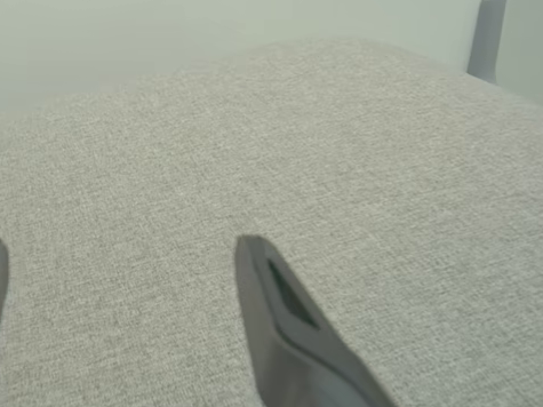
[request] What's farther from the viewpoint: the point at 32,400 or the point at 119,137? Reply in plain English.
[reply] In this photo, of the point at 32,400 and the point at 119,137, the more distant one is the point at 119,137.
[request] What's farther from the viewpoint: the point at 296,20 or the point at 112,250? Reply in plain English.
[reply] In this photo, of the point at 296,20 and the point at 112,250, the more distant one is the point at 296,20.
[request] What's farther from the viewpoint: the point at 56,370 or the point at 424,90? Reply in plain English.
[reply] In this photo, of the point at 56,370 and the point at 424,90, the more distant one is the point at 424,90.
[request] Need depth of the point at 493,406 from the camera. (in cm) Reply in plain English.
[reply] Looking through the camera, the point at 493,406 is about 20.5 centimetres away.
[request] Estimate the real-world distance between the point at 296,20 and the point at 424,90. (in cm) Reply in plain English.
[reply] The vector from the point at 296,20 to the point at 424,90 has a length of 46.6 centimetres.
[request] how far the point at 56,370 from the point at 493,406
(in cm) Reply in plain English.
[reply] In the real scene, the point at 56,370 and the point at 493,406 are separated by 14.7 centimetres, point to point.
